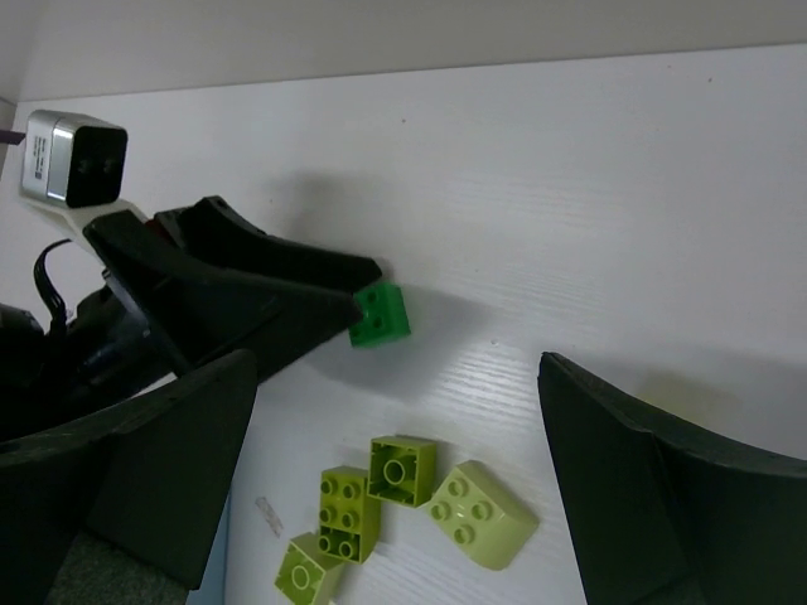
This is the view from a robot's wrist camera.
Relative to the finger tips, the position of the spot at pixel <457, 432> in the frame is lower.
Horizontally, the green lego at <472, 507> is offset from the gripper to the right.
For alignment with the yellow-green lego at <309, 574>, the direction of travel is left.
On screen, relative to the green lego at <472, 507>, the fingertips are higher.
